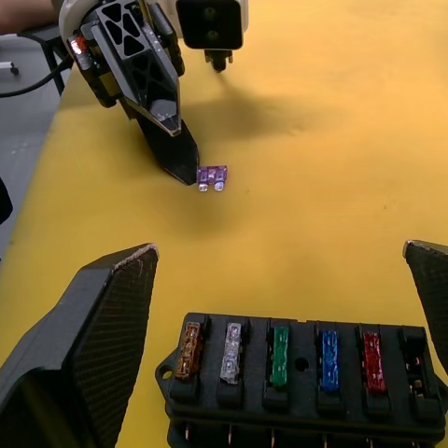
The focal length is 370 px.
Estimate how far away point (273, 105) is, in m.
0.290
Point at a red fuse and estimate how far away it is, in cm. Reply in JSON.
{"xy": [372, 357], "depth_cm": 12.4}
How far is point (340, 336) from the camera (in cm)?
13.2
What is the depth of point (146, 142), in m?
0.267
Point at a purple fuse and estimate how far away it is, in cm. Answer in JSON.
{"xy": [208, 175], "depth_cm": 23.9}
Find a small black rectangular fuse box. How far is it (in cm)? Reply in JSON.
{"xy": [281, 383], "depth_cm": 11.5}
